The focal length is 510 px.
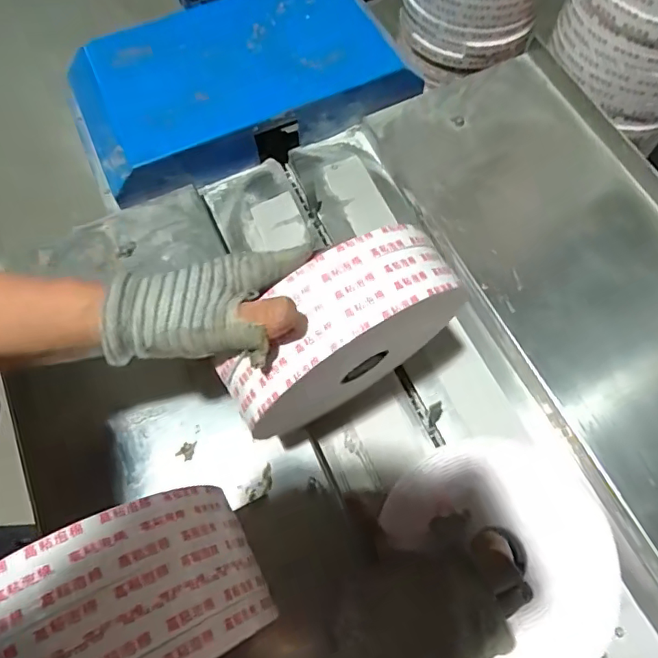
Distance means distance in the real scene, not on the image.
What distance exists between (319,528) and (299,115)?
40.6 cm

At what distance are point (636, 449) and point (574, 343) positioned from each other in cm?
10.3

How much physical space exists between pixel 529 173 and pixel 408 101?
0.157 metres

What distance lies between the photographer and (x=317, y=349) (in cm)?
28.1

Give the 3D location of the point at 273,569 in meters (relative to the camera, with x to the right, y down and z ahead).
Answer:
(-0.042, 0.180, 0.382)

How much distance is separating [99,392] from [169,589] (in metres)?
0.239

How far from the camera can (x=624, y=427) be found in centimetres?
43.8

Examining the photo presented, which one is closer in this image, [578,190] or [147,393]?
[147,393]

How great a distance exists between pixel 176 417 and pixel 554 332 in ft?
1.148

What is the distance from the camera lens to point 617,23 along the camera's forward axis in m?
0.483

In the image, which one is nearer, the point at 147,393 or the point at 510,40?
the point at 147,393

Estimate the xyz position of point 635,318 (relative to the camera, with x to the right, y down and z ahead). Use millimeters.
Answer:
(286, -10, 474)

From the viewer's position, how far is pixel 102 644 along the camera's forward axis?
0.224m

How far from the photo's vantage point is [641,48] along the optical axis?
487 mm

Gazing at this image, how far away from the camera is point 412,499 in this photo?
1.333ft

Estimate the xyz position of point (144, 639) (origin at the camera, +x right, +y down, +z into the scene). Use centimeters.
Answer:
(-8.4, 14.0, 23.0)

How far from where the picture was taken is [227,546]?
11.38 inches

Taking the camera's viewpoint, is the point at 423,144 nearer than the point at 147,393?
No

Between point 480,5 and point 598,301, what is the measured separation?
366 millimetres

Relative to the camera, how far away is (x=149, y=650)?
0.749 feet

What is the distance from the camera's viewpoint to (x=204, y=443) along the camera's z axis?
16.97 inches

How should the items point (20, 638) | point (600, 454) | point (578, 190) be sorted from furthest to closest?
1. point (578, 190)
2. point (600, 454)
3. point (20, 638)

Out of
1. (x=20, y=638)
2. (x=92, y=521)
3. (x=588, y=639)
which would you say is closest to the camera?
(x=20, y=638)
